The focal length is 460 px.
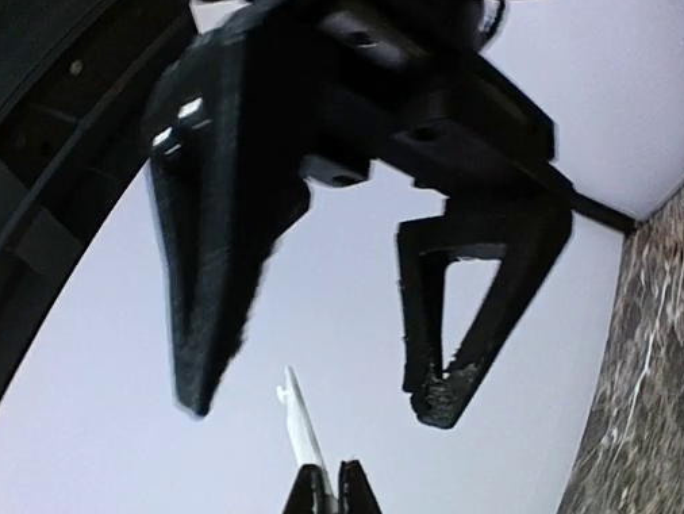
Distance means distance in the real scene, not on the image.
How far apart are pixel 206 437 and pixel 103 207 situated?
7.959 ft

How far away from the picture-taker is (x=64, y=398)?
694 mm

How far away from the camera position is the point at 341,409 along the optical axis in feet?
2.298

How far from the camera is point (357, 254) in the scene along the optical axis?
0.807 meters

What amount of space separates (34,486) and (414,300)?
828 millimetres

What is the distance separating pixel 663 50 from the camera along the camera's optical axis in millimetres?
487

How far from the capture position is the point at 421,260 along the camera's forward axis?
0.166 metres

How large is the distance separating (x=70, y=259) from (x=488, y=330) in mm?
2993

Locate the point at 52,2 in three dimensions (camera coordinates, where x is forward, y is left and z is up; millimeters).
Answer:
(1841, 1517, 1327)

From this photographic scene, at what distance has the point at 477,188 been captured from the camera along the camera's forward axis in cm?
15.2

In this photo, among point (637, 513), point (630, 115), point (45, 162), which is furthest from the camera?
point (45, 162)

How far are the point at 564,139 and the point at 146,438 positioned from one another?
866mm

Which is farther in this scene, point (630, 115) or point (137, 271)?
point (137, 271)

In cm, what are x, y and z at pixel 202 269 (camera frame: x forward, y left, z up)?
(8.5, 2.6, -0.3)

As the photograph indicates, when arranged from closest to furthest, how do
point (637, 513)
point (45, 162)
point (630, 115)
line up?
point (637, 513) → point (630, 115) → point (45, 162)

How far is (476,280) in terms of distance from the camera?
2.573 feet

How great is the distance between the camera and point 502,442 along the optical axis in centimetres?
66.9

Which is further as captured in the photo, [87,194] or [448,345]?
[87,194]

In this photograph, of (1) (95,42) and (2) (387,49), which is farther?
(1) (95,42)

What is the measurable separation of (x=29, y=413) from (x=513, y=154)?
0.888m

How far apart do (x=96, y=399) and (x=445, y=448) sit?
58.2 cm

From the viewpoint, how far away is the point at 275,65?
83 mm

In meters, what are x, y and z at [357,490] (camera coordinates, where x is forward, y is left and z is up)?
(0.079, -0.003, -0.043)
